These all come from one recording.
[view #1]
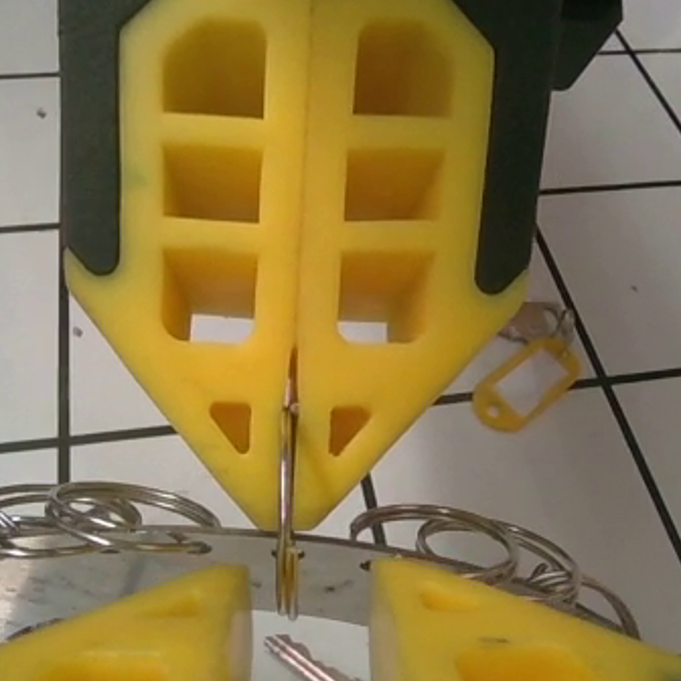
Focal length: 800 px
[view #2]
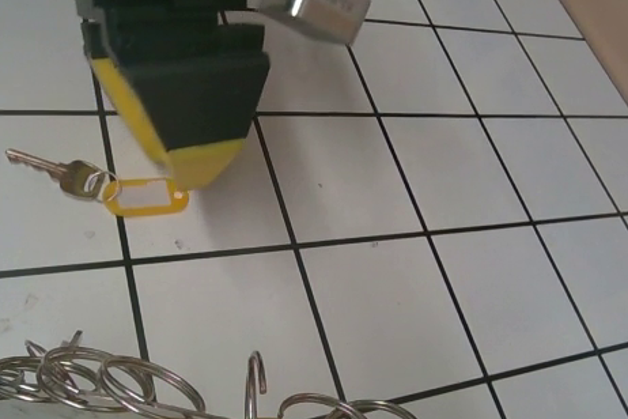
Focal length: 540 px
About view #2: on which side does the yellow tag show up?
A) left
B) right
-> A
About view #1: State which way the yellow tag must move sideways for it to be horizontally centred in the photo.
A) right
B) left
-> B
